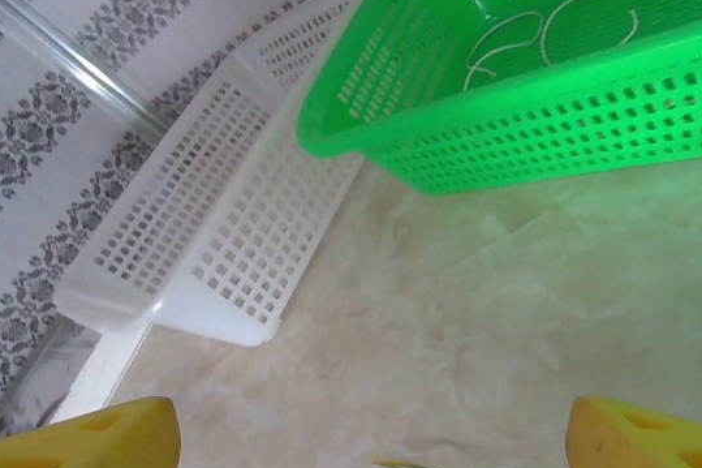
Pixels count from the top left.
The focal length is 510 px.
From the camera's point of view, does the white basket near column 205, row 247 need to move closer or farther to get to the green basket near column 697, row 86? Closer
To reach the green basket near column 697, row 86, does the white basket near column 205, row 247 need to go left or right, judging by the image? Right
Does the white basket near column 205, row 247 need to move down or up in the image so that it reaches the green basket near column 697, row 86? Up
